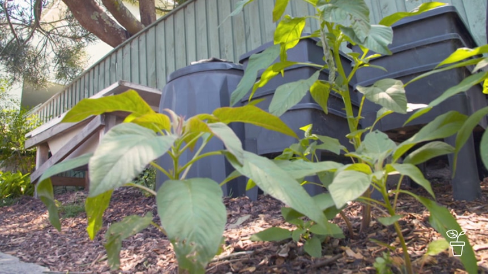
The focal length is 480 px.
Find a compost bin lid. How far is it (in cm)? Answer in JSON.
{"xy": [204, 67], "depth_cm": 275.0}
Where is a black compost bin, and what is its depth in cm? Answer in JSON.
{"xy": [204, 100], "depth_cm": 269.3}
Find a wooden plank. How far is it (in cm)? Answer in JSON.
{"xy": [69, 147], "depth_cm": 382.1}
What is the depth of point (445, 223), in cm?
135.4
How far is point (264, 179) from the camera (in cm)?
127.0
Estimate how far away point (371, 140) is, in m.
1.514
